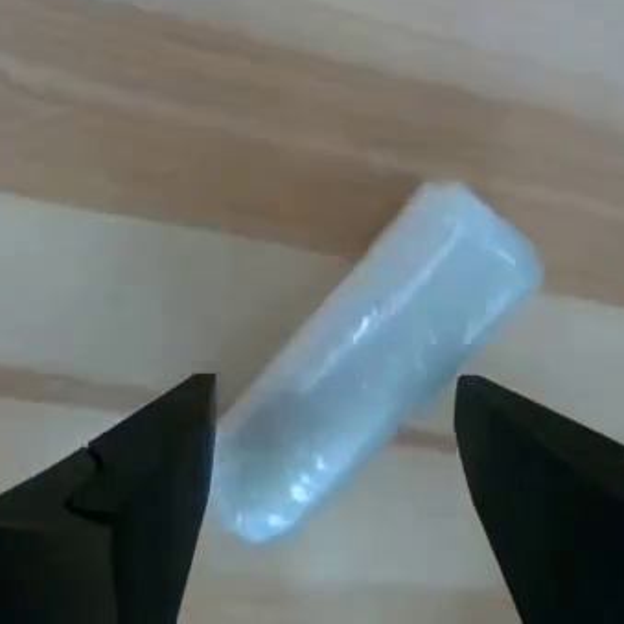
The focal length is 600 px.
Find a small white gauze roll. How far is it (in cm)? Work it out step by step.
Location: (372, 359)
Edge pixels: (225, 519), (498, 215)
Span in the image = sqrt((498 - 225)^2 + (519 - 215)^2) = 409 px
Real span: about 8.1 cm
Depth = focal length * real span / span in the image = 600 * 8.1 / 409 = 11.9 cm
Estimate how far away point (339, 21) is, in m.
0.11
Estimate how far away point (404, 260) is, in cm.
11.2
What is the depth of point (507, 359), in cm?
14.2
